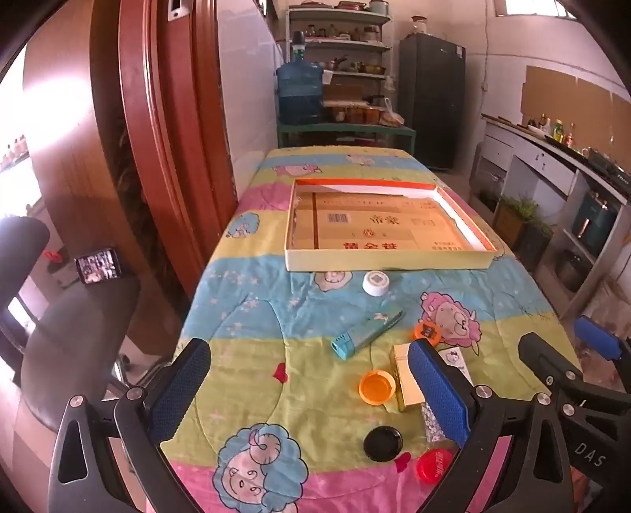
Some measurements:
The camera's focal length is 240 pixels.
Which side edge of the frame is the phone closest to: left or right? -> left
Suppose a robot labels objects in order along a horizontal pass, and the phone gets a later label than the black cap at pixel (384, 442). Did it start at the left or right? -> right
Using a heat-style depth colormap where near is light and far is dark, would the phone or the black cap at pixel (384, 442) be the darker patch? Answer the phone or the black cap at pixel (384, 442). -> the phone
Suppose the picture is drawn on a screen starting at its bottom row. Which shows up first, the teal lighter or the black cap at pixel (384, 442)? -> the black cap
